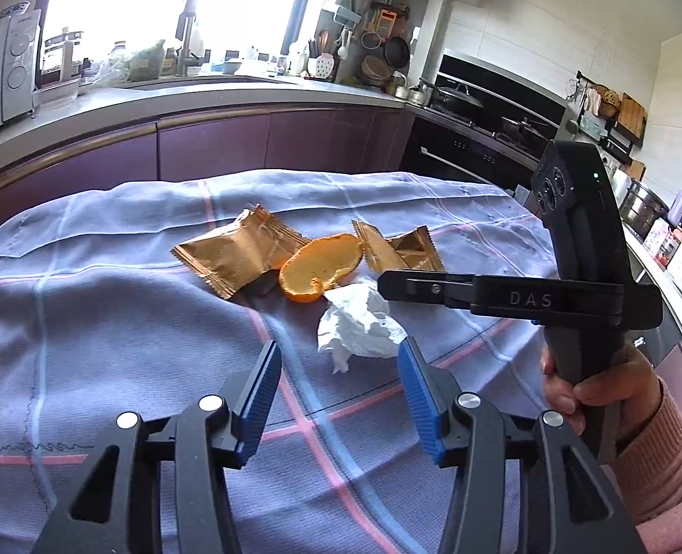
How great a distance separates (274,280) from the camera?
223 mm

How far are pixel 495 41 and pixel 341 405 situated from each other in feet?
7.498

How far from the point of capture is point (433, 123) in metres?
1.415

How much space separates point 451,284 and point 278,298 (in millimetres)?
124

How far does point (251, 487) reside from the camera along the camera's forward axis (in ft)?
0.363

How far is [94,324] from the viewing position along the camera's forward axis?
0.146 meters

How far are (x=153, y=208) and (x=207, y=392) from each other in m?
0.200

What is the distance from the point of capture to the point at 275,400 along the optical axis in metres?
0.156

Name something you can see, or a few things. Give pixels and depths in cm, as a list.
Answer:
- gold wrapper [235, 254]: 21.2 cm
- crumpled tissue [357, 323]: 16.8 cm
- bench [95, 344]: 13.8 cm
- orange peel [318, 267]: 23.0 cm

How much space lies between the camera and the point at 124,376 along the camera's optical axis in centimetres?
13.3

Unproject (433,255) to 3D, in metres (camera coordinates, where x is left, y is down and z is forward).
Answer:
(-0.096, -0.022, 0.298)

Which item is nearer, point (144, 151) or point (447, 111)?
point (144, 151)

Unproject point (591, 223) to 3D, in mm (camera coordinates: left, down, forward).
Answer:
(-131, -27, 111)

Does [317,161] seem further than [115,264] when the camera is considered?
Yes

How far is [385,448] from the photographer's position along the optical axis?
0.147m

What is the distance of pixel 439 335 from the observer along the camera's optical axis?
8.96 inches

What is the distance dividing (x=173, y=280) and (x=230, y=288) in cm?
4.3

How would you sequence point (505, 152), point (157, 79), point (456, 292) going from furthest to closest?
1. point (505, 152)
2. point (157, 79)
3. point (456, 292)
